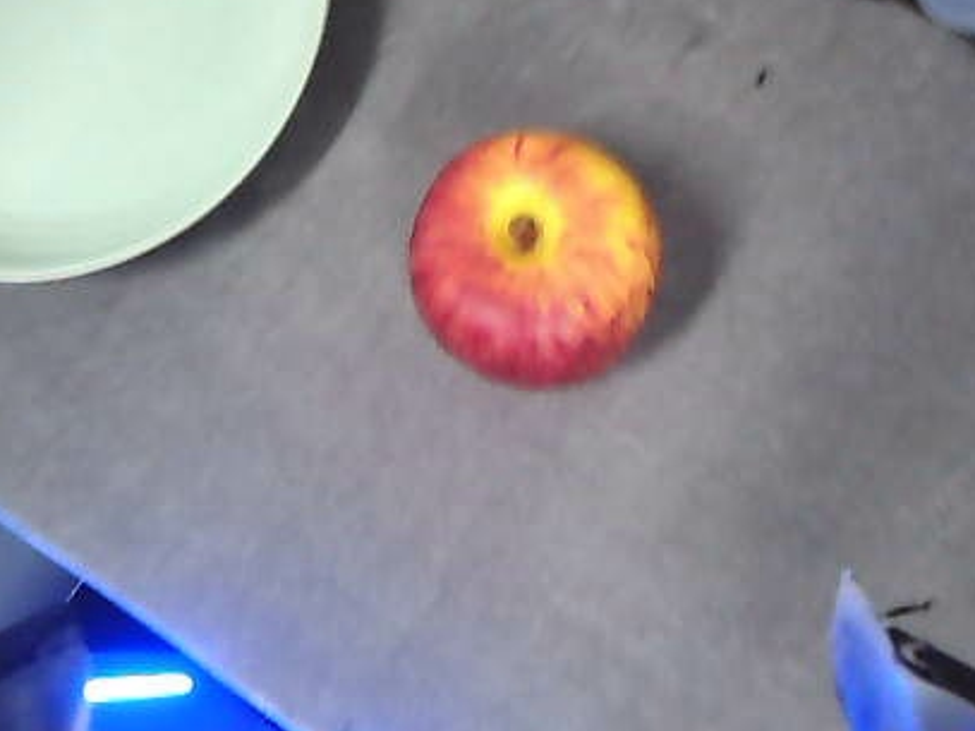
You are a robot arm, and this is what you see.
If only the left half of the picture were blacked out, would the green plate at (39, 56) be mostly blacked out too?
Answer: Yes.
Which side of centre would the green plate at (39, 56) appear on in a copy of this photo wrongly mirrored left-to-right once, right or left?
Answer: Right.
